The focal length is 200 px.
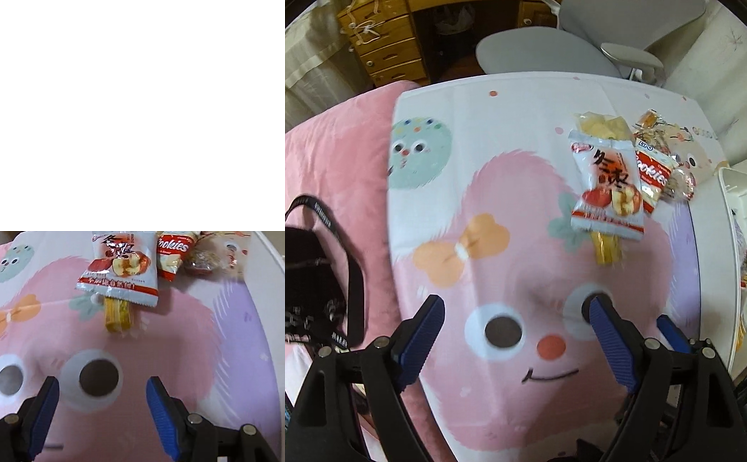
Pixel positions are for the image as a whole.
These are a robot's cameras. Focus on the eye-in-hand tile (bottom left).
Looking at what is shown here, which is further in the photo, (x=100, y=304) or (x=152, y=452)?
(x=100, y=304)

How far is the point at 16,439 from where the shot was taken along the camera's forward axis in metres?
0.06

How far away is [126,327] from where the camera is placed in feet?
0.70

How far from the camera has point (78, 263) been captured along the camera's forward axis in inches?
10.82

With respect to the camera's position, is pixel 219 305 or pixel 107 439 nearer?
pixel 107 439

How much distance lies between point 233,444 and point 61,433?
159 millimetres

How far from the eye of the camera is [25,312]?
24.0 cm

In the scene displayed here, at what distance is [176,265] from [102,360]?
0.450 feet

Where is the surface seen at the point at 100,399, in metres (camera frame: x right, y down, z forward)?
(-0.039, 0.053, 0.186)

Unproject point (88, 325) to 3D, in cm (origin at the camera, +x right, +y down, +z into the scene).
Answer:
(-6.4, -2.5, 22.4)

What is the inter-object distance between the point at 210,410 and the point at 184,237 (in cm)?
19.8

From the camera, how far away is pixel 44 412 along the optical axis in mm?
86

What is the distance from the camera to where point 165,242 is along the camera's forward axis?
23.3 centimetres

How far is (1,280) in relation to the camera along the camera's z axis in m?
0.28

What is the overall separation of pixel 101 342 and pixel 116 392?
59mm

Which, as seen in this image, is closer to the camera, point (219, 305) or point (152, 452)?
point (152, 452)

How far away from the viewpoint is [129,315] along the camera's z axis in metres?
0.21
